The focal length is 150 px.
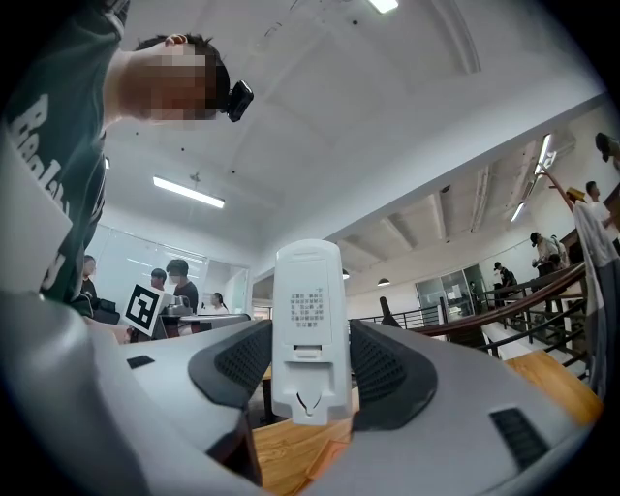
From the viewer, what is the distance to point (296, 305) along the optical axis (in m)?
0.097

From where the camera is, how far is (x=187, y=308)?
0.633 feet

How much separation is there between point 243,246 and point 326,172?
2.514 metres

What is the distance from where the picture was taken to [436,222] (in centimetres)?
415.7

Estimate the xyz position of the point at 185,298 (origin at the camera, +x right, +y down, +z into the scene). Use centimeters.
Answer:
(-22.2, 8.8, 20.2)

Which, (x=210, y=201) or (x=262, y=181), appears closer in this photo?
(x=210, y=201)

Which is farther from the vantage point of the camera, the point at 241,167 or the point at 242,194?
the point at 242,194

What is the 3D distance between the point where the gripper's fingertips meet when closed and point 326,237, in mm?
1808

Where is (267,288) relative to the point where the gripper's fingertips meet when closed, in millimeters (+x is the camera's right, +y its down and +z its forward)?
(-1821, 1588, 5695)

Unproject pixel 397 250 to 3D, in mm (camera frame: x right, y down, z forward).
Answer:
(3817, 76, 5955)

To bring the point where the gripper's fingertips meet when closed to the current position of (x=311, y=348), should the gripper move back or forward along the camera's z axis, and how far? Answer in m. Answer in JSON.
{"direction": "back", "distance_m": 0.018}

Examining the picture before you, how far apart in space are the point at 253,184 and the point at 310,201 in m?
1.442

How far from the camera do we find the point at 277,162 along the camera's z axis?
247.2 cm

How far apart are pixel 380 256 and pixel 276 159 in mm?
5591

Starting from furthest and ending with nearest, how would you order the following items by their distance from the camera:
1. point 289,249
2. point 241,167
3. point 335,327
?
point 241,167 → point 289,249 → point 335,327

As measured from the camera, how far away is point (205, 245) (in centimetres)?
279.6

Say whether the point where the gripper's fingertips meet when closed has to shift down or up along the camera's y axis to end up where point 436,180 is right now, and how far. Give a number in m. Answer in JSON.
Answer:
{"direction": "up", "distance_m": 0.677}

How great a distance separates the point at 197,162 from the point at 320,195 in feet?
8.009

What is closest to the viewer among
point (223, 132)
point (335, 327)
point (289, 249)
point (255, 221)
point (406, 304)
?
point (335, 327)

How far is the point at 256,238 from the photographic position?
364.7cm

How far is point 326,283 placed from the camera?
0.324 ft

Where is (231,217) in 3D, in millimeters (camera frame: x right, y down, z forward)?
(-2049, -792, 3379)

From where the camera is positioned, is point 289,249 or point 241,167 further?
point 241,167

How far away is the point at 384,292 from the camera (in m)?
6.190

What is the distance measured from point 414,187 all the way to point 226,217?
3775 millimetres

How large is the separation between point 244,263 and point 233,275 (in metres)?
0.383

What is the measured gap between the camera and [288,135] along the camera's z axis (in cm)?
204.0
